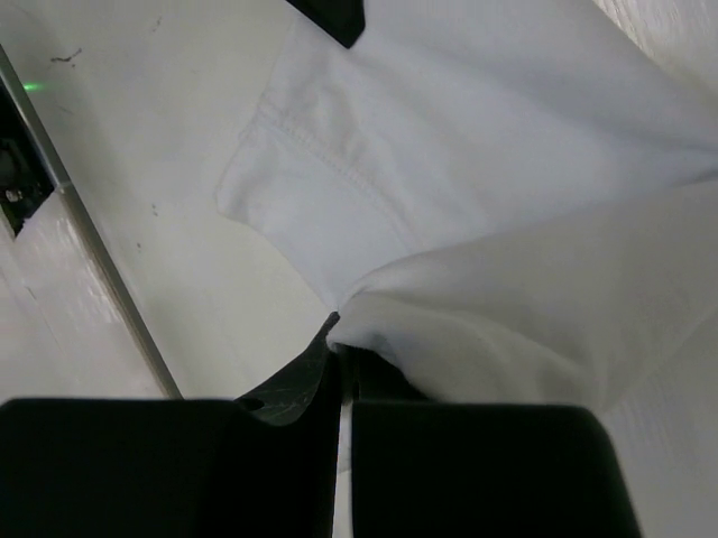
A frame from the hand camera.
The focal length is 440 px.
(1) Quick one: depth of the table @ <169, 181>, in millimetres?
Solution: 294 mm
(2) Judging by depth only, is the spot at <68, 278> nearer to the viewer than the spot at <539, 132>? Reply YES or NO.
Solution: NO
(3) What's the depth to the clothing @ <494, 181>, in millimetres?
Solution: 190 mm
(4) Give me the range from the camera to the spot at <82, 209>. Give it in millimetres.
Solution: 360 mm
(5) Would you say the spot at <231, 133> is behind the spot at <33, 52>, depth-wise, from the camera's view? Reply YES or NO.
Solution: NO
